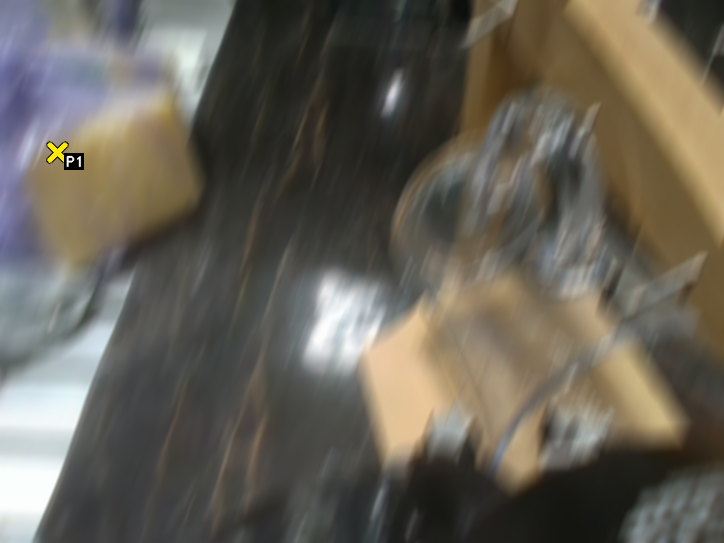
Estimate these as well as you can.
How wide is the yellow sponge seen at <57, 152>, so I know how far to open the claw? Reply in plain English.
Something like 75 mm.
